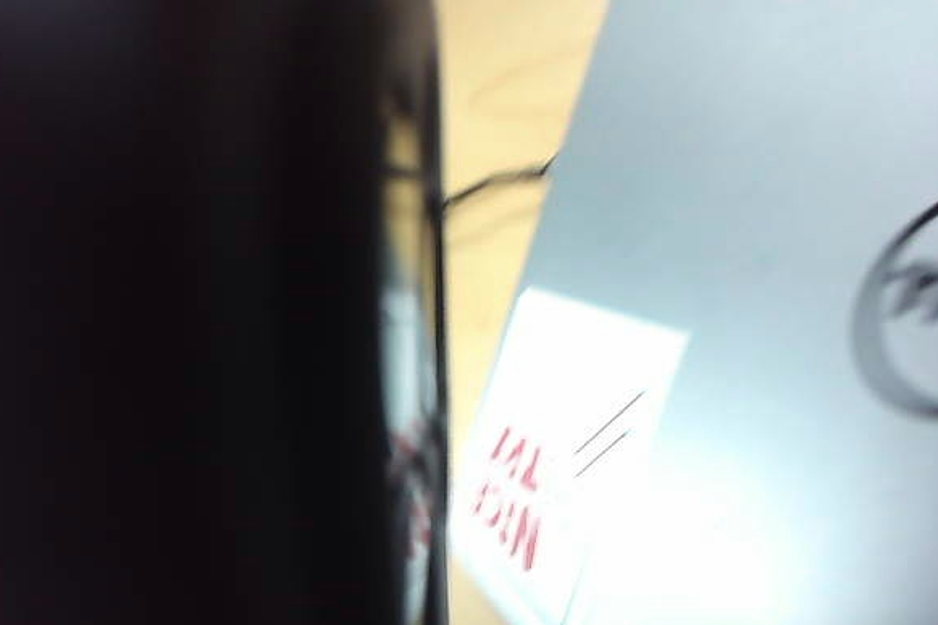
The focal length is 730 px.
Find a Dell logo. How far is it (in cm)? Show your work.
Location: (917, 331)
Endpoints: (919, 215), (919, 414)
Size in the image = 414 − 215 = 199 px
Actual size ≈ 3.6 cm
Depth = focal length × actual size ÷ size in the image = 730 × 3.6 ÷ 199 = 13.2 cm
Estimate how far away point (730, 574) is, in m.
0.153
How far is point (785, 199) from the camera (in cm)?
16.1
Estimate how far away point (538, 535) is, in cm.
21.9
